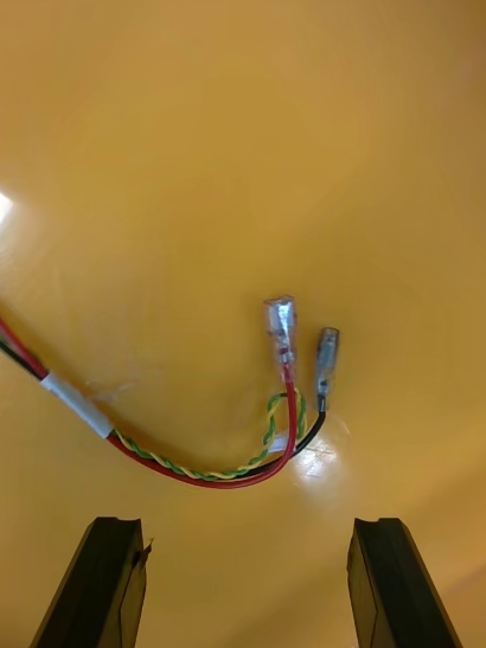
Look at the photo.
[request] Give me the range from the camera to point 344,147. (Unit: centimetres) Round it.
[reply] 10 cm
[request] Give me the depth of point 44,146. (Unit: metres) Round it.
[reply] 0.10 m
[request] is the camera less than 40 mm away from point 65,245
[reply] no
